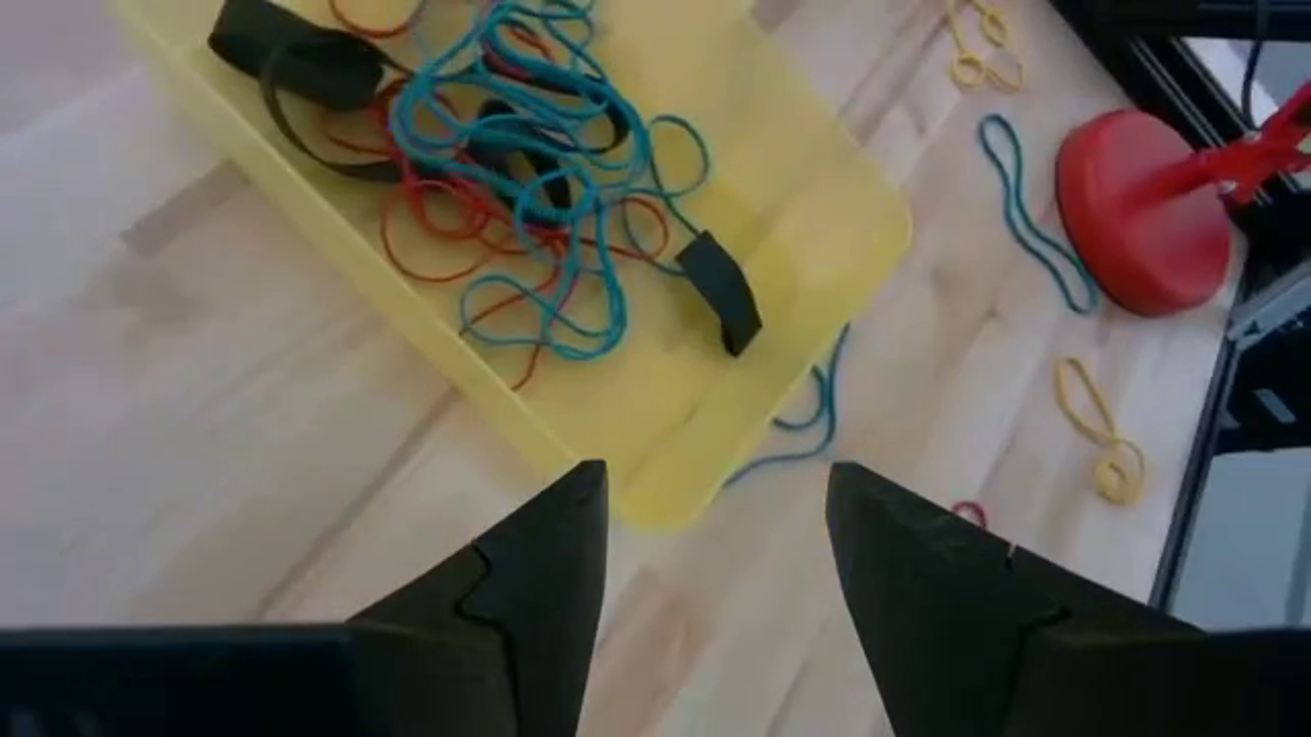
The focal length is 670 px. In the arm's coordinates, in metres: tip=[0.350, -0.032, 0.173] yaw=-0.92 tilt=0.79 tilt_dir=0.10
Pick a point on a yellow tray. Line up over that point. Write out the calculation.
Yellow tray: pixel (662, 408)
Going straight down, the gripper lands at: (488, 540)
Error right in the image ≈ 0.069 m
Error up in the image ≈ 0.057 m
Image right, in the arm's axes = (cos(yaw), sin(yaw)) = (cos(-0.92), sin(-0.92)) = (0.606, -0.796)
Image up, in the arm's axes = (-sin(yaw), cos(yaw)) = (0.796, 0.606)
Move = error right × image right + error up × image up = 0.069 × (0.606, -0.796) + 0.057 × (0.796, 0.606) = (0.087, -0.020) m
New position = tip + move = (0.350, -0.032) + (0.087, -0.020) = (0.437, -0.052) m
Length of the move = √(0.087² + (-0.020)²) = 0.089 m
Lined up before the move (within 0.02 m)? 0.089 ≥ 0.02, so no
